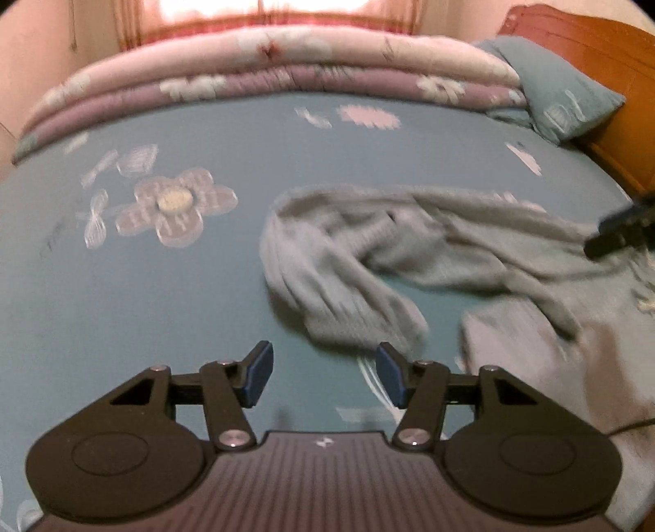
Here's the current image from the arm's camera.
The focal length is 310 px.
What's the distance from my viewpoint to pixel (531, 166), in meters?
0.554

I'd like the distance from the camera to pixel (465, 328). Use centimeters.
26.6

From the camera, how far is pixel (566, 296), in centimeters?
30.0

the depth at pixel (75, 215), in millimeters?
352

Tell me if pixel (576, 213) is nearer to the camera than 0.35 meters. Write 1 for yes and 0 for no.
0

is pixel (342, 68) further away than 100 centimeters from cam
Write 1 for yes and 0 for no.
0

